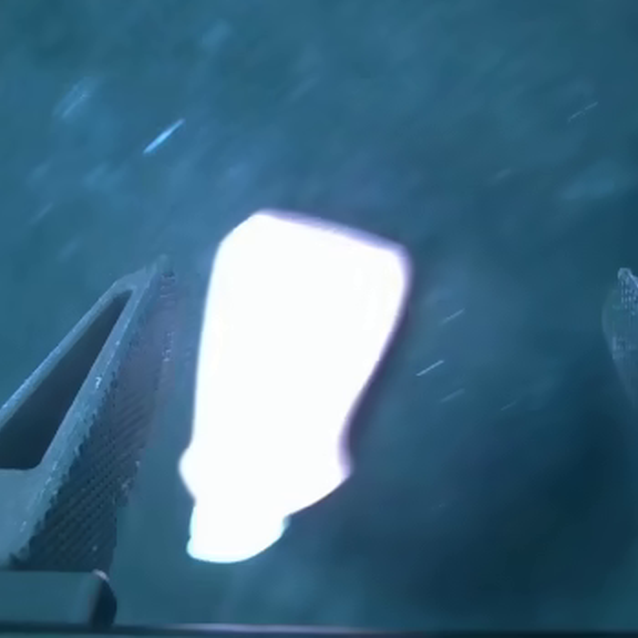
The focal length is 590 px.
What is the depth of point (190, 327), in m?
0.199
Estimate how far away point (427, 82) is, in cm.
17.9
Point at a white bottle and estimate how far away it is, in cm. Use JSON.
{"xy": [310, 279], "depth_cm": 17.7}
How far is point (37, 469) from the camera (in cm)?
7.7
